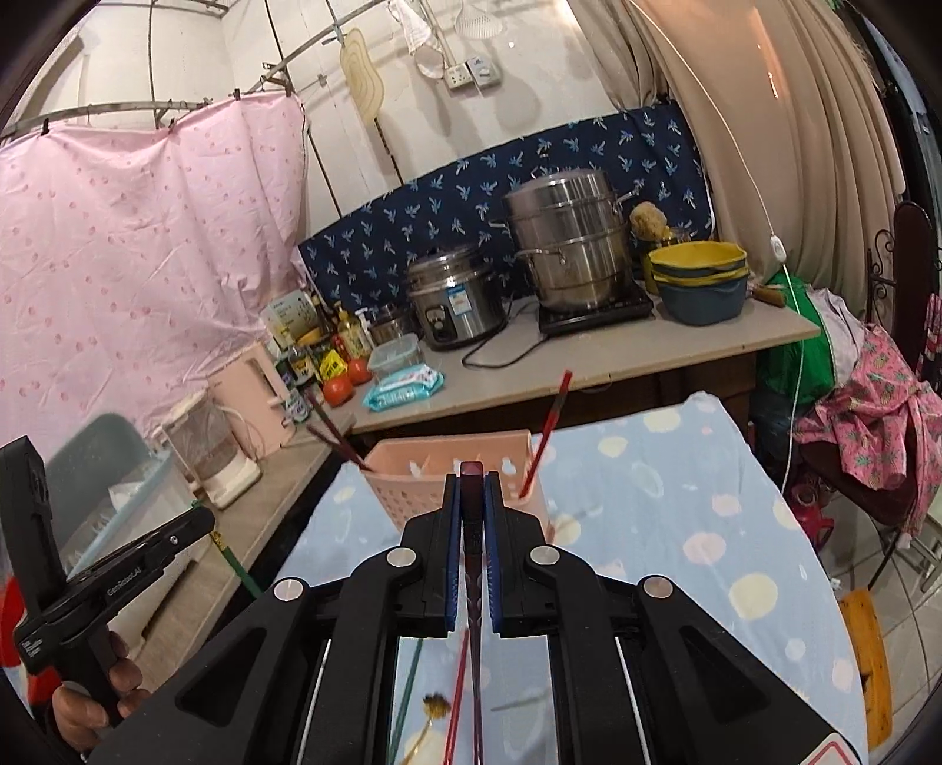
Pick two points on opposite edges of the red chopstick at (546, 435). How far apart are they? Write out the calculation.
Real size: about 13.0 cm
Endpoints: (524, 496), (570, 370)
Size in the image = sqrt((570 - 524)^2 + (496 - 370)^2) = 134 px
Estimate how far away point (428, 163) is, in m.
1.095
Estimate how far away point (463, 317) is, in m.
0.957
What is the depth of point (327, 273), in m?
1.277
